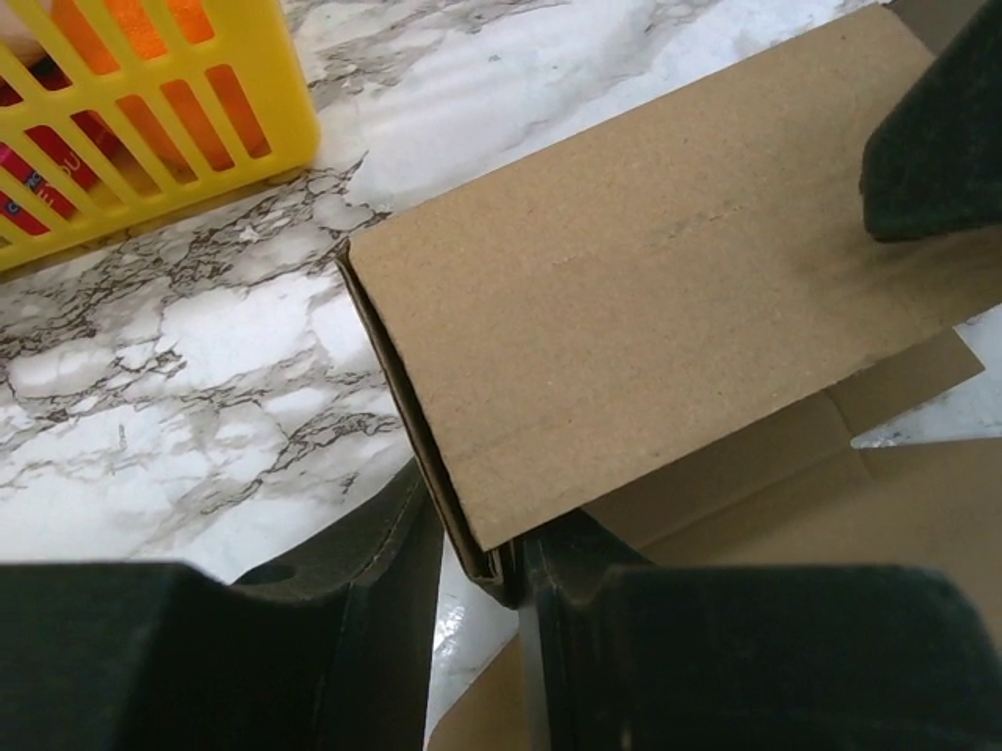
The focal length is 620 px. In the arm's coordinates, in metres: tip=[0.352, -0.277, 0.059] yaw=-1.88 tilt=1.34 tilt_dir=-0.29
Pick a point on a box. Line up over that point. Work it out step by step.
Box: at (648, 296)
Going straight down, the gripper lands at: (478, 460)
Error right in the picture ~ 0.033 m
Error up in the picture ~ 0.002 m
Picture right, in the arm's axes = (cos(yaw), sin(yaw)) = (cos(-1.88), sin(-1.88)) = (-0.304, -0.953)
Picture up, in the arm's axes = (-sin(yaw), cos(yaw)) = (0.953, -0.304)
Move = error right * picture right + error up * picture up = 0.033 * (-0.304, -0.953) + 0.002 * (0.953, -0.304) = (-0.008, -0.032) m
Goal = tip + move = (0.352, -0.277) + (-0.008, -0.032) = (0.344, -0.309) m
Distance to move = sqrt((-0.008)**2 + (-0.032)**2) = 0.033 m
Already lined up (within 0.02 m)? 0.033 >= 0.02, so no
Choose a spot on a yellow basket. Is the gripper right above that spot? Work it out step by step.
Yellow basket: at (176, 105)
Going straight down, the gripper lands at: (478, 460)
Error right in the picture ~ -0.100 m
Error up in the picture ~ 0.118 m
Picture right, in the arm's axes = (cos(yaw), sin(yaw)) = (cos(-1.88), sin(-1.88)) = (-0.304, -0.953)
Picture up, in the arm's axes = (-sin(yaw), cos(yaw)) = (0.953, -0.304)
Move = error right * picture right + error up * picture up = -0.100 * (-0.304, -0.953) + 0.118 * (0.953, -0.304) = (0.143, 0.059) m
Goal = tip + move = (0.352, -0.277) + (0.143, 0.059) = (0.495, -0.218) m
Distance to move = sqrt(0.143**2 + 0.059**2) = 0.155 m
Lined up (within 0.02 m)? 0.155 >= 0.02, so no
